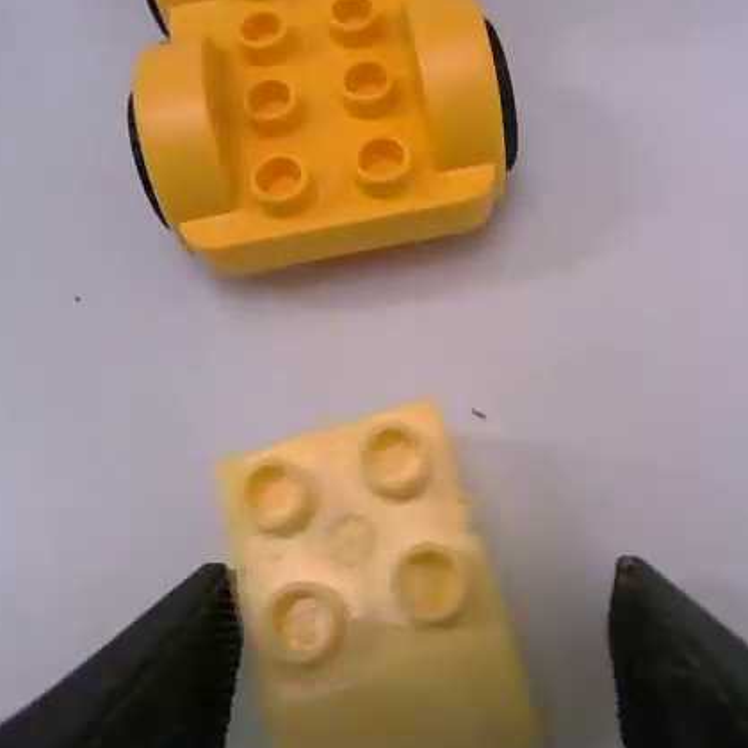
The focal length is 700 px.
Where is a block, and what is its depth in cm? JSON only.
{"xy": [396, 684], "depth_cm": 8.3}
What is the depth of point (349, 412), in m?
0.118
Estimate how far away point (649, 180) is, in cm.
13.1
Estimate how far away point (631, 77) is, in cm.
14.0
